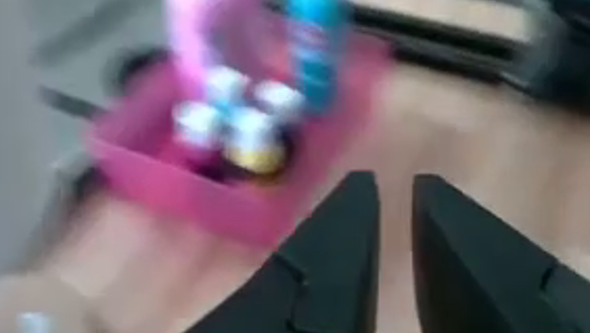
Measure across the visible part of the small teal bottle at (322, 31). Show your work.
True size ≈ 5.6 cm
Endpoints: (289, 35), (348, 29)
Apparent size = √((348 − 289)² + (35 − 29)²) = 59 px
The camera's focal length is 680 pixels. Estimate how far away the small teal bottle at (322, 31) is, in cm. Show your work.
Distance = focal length × true size / apparent size = 680 × 5.6 / 59 = 64.5 cm
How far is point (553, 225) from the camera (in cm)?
58.2
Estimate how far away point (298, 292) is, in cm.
6.8
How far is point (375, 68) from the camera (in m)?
0.675
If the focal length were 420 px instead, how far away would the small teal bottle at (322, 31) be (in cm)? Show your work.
Distance = focal length × true size / apparent size = 420 × 5.6 / 59 = 39.9 cm
